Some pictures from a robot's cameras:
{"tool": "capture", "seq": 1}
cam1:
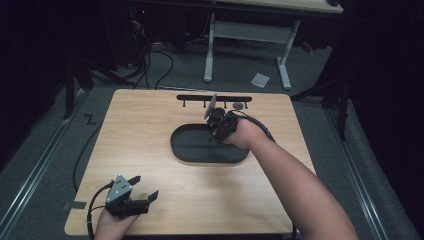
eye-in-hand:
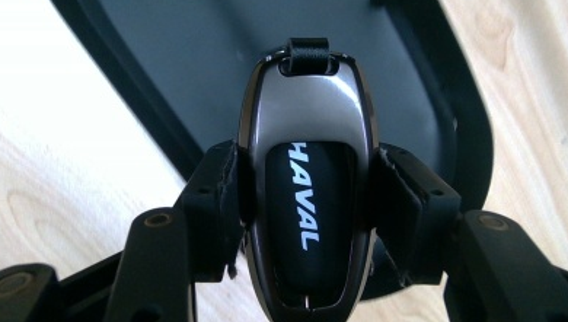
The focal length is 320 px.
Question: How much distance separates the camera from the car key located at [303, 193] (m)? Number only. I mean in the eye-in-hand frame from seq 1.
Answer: 0.090

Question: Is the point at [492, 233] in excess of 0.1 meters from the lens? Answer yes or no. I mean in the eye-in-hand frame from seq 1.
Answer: No.

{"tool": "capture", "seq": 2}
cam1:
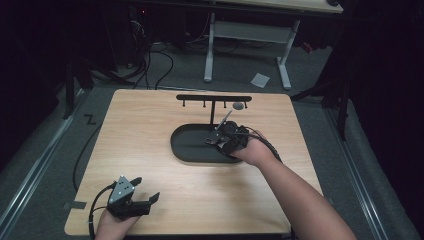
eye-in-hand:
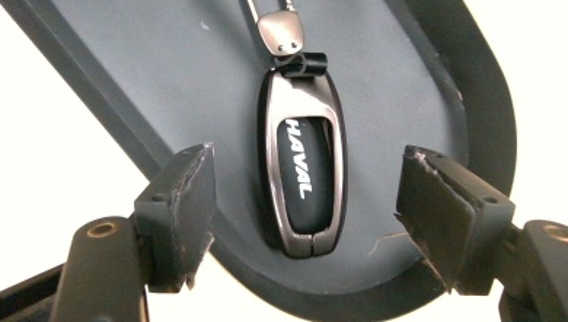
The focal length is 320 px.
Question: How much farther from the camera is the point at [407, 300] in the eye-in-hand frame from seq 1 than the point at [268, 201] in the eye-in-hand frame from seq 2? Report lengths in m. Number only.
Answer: 0.080

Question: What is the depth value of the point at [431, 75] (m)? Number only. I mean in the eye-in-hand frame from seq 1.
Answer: 0.196

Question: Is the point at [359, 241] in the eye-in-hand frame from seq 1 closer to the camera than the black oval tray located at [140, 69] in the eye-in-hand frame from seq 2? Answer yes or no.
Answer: Yes.

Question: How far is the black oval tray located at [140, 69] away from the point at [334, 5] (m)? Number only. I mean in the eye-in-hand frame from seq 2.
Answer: 0.103

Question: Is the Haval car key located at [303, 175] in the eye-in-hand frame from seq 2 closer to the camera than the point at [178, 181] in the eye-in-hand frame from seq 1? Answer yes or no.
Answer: Yes.

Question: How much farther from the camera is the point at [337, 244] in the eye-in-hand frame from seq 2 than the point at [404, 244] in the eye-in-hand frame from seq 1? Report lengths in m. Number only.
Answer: 0.076

